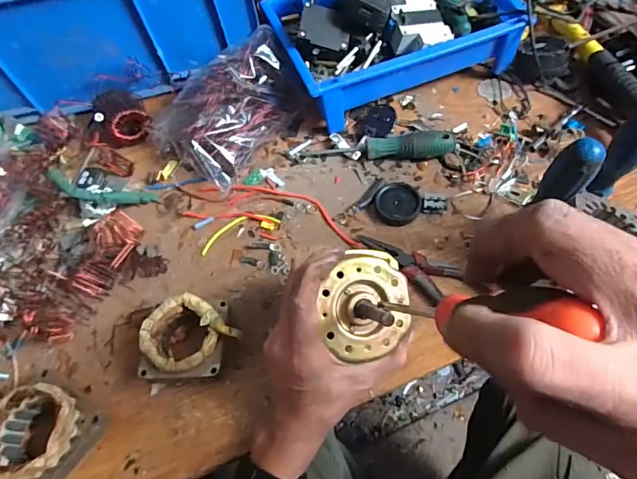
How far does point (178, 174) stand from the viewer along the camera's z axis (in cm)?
57.4

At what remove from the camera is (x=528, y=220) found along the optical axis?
143mm

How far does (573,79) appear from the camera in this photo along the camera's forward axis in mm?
574

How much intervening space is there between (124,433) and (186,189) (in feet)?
0.906

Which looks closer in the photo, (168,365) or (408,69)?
(168,365)

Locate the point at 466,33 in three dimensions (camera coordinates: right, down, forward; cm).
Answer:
(18.4, -25.5, 51.1)

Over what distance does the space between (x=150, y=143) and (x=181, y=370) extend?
325mm

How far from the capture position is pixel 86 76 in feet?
1.898

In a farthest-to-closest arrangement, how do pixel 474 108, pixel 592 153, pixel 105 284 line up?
pixel 474 108, pixel 105 284, pixel 592 153

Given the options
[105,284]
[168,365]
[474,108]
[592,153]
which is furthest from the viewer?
[474,108]

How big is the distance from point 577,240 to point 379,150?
0.416 meters

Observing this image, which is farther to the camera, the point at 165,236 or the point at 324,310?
the point at 165,236

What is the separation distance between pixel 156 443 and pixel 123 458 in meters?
0.030

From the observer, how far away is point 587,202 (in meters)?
0.391

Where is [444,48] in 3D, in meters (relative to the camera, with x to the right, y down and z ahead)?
(0.158, -0.239, 0.518)

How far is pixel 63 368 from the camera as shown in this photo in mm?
464

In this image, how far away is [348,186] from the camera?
21.10 inches

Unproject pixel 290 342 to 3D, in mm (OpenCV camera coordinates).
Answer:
(-21, 80, 349)

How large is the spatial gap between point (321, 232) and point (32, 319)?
29.7 cm

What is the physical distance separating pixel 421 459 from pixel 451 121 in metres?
0.773

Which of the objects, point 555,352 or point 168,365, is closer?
point 555,352

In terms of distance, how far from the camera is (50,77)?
0.581 m

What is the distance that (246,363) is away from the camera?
1.460 ft
